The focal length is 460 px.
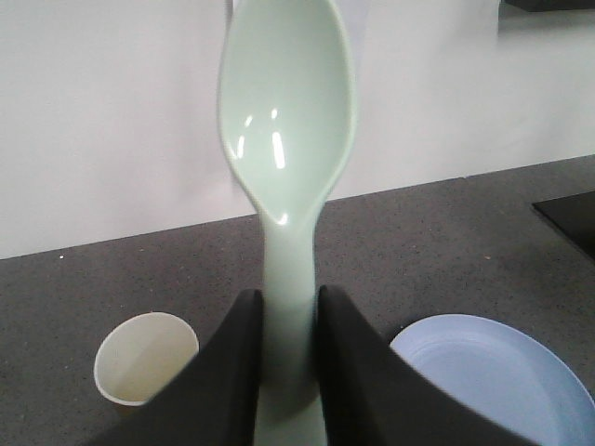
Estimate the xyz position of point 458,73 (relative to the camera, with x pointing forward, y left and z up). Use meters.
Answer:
(0.706, -0.253, 0.196)

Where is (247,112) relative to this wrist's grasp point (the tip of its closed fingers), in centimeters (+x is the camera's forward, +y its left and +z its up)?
(0.5, 1.2, 5.5)

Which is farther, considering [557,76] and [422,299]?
[557,76]

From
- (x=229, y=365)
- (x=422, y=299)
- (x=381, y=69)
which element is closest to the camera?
(x=229, y=365)

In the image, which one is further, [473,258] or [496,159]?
[496,159]

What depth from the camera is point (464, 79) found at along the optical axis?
0.71 metres

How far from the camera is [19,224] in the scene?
0.63 metres

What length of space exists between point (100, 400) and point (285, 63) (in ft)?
1.60

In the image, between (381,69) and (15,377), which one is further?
(381,69)

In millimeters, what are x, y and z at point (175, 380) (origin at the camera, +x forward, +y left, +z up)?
(77, 19, -29)

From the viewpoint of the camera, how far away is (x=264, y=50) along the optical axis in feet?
0.42

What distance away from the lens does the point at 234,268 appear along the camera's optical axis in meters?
0.65

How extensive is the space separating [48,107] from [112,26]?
12.6 cm

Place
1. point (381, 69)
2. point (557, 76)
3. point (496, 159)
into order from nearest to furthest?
1. point (381, 69)
2. point (557, 76)
3. point (496, 159)

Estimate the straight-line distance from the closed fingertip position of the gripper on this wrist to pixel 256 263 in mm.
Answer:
543

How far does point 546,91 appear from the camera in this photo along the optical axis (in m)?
0.78

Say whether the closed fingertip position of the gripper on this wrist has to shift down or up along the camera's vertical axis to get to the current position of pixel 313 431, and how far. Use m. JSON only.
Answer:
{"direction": "down", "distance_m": 0.026}

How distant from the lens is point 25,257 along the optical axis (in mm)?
657

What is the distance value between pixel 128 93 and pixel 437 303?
1.558ft

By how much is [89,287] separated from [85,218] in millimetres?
102

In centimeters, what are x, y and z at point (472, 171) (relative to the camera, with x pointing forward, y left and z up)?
(83.6, -32.5, 5.7)

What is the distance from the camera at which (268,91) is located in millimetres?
127

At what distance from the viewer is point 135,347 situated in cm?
43.1

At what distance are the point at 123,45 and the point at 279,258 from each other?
0.51 meters

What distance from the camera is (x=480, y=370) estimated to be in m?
0.52

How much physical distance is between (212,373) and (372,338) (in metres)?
0.03

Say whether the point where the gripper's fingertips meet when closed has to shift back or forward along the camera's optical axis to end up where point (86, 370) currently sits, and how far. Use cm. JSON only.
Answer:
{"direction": "forward", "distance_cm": 40.1}
